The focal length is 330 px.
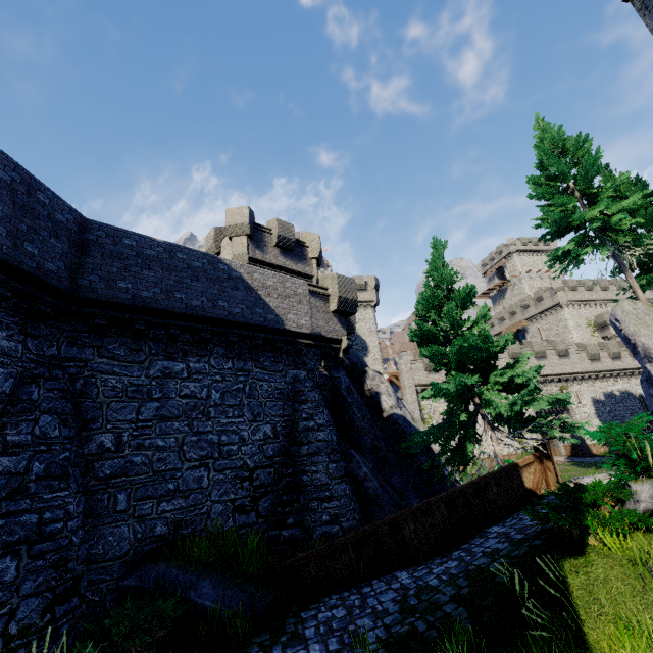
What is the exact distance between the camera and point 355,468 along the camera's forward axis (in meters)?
12.0

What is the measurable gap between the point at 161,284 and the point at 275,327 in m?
4.31

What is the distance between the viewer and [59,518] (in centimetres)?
686

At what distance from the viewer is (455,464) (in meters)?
13.5

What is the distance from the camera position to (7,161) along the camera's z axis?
7.52 m

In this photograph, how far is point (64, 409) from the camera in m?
8.02

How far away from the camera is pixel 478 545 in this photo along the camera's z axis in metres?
8.19

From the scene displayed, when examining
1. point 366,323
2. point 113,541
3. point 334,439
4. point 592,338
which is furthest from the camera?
point 592,338

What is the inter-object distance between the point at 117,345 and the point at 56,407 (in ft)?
7.49

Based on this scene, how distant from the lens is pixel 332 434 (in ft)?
41.0

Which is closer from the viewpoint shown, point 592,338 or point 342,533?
point 342,533

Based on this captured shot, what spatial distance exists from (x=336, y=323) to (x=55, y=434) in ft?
35.0

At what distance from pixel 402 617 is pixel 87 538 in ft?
24.4

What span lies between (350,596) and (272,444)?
5.26 metres

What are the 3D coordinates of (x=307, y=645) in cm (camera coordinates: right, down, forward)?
(-35, 592, 606)

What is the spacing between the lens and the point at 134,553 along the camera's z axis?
8.38 metres

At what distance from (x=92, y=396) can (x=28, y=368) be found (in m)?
1.56

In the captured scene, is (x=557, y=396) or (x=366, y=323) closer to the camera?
(x=557, y=396)

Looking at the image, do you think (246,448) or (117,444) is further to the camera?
(246,448)

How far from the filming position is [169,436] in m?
9.77

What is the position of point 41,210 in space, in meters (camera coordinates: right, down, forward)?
(-7.19, -2.92, 8.23)

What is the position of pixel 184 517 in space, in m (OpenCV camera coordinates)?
(-4.07, 5.47, 9.34)

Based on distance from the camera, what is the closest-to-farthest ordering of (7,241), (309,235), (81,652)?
(81,652) < (7,241) < (309,235)
